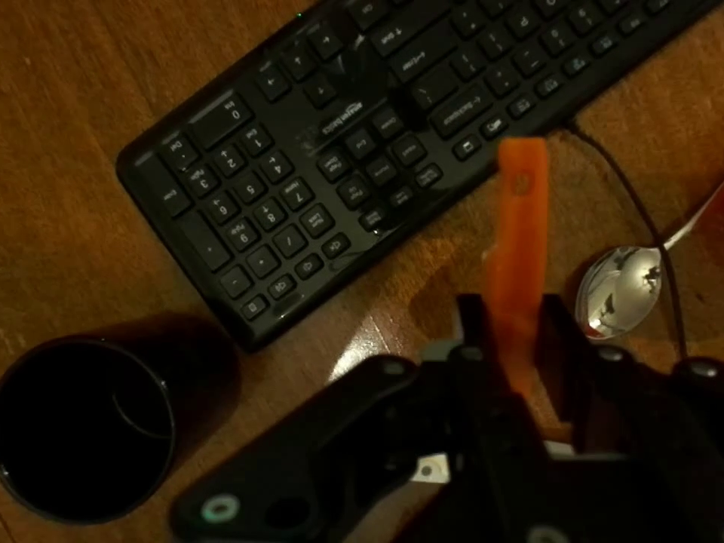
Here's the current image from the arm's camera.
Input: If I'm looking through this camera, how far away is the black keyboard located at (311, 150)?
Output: 31.4 cm
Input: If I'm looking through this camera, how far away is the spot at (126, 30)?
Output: 33.7 cm
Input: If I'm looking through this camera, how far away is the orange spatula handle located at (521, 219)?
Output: 14.4 cm
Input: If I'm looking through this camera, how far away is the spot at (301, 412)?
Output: 10.6 cm
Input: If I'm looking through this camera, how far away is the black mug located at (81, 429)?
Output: 30.1 cm
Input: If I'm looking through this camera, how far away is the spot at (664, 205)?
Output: 32.1 cm
